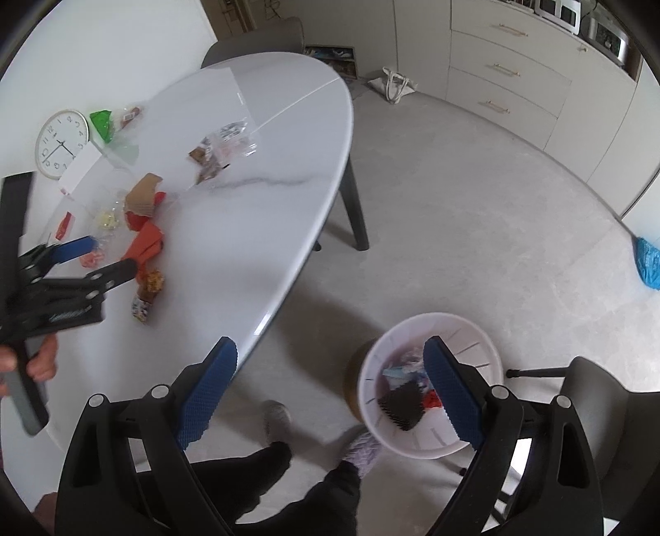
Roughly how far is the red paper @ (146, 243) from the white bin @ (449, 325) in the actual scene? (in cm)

Roughly 50.1cm.

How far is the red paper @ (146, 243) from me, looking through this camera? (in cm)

Roughly 25.6cm.

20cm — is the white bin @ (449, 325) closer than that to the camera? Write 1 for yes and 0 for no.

0

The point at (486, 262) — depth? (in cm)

Roughly 94.9cm.

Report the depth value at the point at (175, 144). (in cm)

Roughly 39.2cm.

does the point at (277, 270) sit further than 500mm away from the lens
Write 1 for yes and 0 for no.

0

